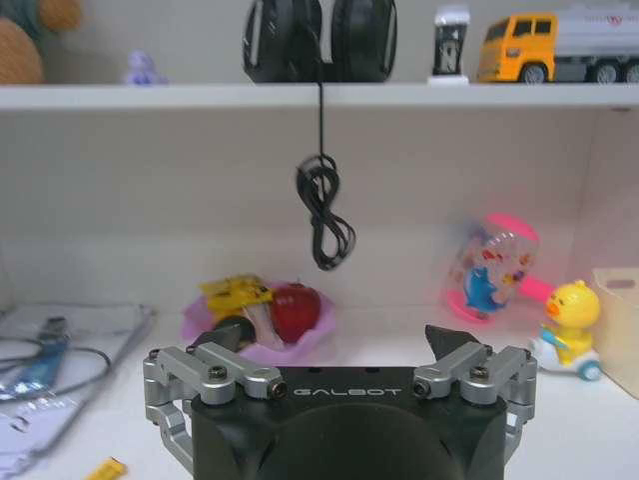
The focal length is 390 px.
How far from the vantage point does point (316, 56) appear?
0.365m

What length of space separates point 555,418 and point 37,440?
0.547 meters

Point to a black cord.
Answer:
(324,206)

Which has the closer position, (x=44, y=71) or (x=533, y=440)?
(x=533, y=440)

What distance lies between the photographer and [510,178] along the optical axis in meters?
0.629

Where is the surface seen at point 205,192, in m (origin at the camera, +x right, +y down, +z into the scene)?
(-0.173, -0.079, 0.613)

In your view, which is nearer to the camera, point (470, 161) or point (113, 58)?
point (113, 58)

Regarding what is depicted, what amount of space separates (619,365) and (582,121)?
0.367 meters

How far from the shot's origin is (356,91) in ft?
1.201

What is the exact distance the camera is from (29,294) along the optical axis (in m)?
0.649

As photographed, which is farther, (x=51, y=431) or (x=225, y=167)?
(x=225, y=167)

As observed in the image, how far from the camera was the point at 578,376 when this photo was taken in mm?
495

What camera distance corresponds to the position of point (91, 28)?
540 millimetres

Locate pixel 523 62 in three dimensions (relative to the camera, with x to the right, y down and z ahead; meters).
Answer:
(0.247, -0.214, 0.460)

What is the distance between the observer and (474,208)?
639 mm

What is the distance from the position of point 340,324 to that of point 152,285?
12.64 inches

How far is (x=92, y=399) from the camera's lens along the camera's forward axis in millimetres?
454

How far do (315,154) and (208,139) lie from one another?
0.163m
